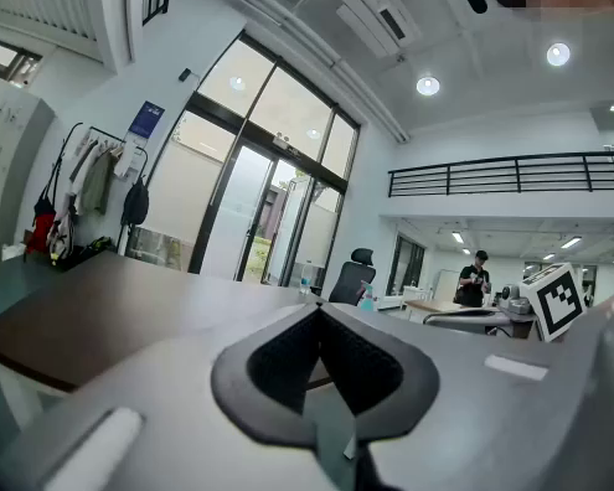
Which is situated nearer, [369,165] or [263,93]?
[263,93]

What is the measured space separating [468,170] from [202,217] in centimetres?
513.8

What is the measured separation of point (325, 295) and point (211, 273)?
2.31m

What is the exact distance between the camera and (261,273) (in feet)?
11.67

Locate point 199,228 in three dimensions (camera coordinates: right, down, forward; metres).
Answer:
(-1.550, -0.201, 2.514)

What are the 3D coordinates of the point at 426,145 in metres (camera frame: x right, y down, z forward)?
(3.124, -2.534, 3.883)

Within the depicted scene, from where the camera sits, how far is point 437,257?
651.3 cm

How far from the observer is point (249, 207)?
2.93 meters

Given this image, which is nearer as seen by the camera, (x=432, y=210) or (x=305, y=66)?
(x=305, y=66)

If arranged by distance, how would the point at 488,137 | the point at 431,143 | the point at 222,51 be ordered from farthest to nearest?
the point at 431,143 > the point at 488,137 > the point at 222,51

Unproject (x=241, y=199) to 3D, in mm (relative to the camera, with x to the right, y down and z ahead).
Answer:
(-1043, -710, 2815)

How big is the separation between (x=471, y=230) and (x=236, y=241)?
5.44 metres

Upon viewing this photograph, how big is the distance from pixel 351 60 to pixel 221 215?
4.46 metres

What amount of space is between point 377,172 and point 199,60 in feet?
14.21

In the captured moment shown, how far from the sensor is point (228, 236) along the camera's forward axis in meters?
2.80

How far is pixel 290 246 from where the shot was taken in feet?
11.35

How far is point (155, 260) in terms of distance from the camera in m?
2.25

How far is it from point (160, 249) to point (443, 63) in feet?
20.54

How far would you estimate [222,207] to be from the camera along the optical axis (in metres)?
2.67

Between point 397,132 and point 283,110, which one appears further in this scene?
point 397,132

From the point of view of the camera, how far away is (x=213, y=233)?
265.9cm

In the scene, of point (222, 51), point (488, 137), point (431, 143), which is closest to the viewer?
point (222, 51)

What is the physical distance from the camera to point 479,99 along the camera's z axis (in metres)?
2.48
